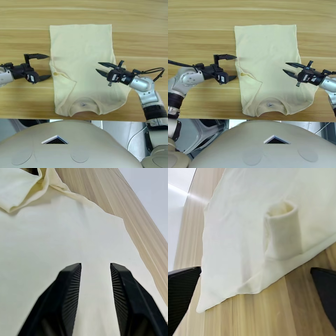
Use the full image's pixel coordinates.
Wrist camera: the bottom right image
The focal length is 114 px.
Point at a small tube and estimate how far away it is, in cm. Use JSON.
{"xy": [282, 231], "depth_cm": 8.5}
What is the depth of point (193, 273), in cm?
8.3
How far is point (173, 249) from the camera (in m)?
0.664
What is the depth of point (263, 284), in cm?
12.7
